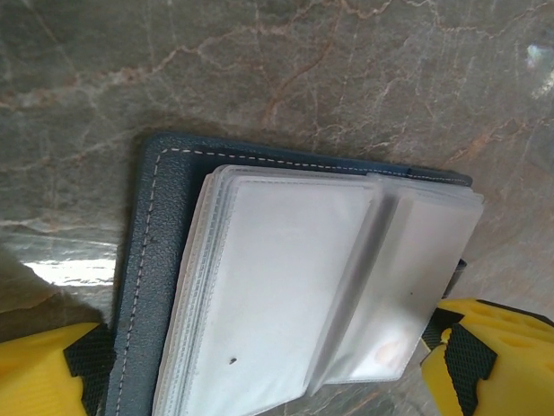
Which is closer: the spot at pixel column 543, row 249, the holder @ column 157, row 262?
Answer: The holder @ column 157, row 262.
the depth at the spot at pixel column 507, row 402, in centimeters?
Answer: 7.1 cm.
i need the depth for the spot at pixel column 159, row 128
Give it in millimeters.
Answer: 79 mm.
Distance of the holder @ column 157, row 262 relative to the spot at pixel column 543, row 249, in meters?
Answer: 0.378 m.
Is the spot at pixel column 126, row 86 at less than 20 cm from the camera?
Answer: Yep.
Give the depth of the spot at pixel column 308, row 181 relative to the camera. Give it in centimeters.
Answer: 9.8 cm.
